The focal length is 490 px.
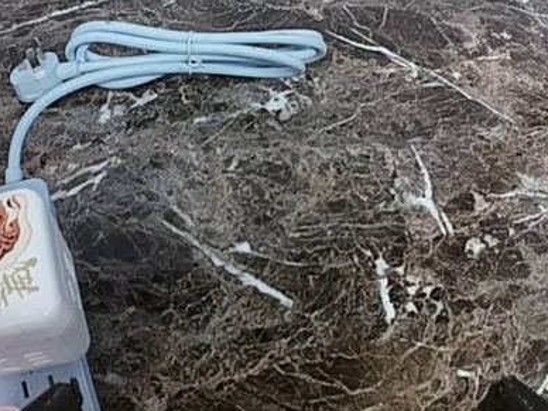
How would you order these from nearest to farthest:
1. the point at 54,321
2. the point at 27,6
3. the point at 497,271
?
1. the point at 54,321
2. the point at 497,271
3. the point at 27,6

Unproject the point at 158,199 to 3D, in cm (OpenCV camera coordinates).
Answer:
(-6.6, -0.3, 27.3)

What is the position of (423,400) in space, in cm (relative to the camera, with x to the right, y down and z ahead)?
(7.7, 10.3, 23.3)

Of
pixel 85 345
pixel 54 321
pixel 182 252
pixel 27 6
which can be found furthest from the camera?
pixel 27 6

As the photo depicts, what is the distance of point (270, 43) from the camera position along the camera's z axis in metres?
0.299

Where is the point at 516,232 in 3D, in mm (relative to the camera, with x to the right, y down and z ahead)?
(162, 21, 297)

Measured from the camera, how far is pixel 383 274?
0.882 ft

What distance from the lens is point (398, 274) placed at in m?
0.270

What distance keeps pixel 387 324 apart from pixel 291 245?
0.069m

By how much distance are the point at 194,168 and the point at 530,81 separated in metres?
0.311

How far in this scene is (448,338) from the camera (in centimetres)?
25.3

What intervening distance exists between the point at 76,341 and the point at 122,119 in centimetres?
16.5

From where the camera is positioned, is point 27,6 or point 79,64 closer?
point 79,64

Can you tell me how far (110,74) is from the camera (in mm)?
284

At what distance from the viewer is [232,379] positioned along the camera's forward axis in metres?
0.227

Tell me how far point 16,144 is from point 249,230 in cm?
14.6

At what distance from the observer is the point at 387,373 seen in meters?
0.239

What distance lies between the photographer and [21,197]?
0.545 feet

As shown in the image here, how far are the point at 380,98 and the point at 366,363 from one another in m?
0.193

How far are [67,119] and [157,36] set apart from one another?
0.263 feet

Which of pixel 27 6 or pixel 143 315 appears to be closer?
pixel 143 315

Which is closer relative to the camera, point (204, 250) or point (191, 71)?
point (204, 250)

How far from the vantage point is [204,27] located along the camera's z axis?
35.6 cm
